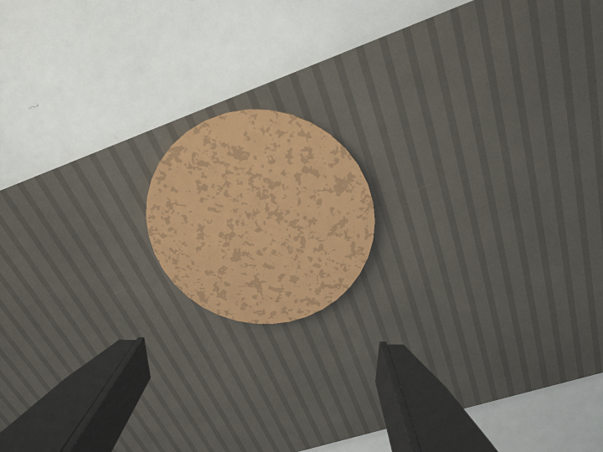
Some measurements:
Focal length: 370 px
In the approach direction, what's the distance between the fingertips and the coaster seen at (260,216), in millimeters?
That'd be 78 mm.

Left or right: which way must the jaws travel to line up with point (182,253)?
My answer: left.

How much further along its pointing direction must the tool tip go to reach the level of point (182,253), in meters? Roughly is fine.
0.08 m or so.

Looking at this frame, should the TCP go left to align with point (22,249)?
Yep

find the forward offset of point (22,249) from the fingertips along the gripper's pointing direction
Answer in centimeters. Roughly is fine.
8 cm from the fingertips.

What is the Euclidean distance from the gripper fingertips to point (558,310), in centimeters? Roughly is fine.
The gap is 17 cm.

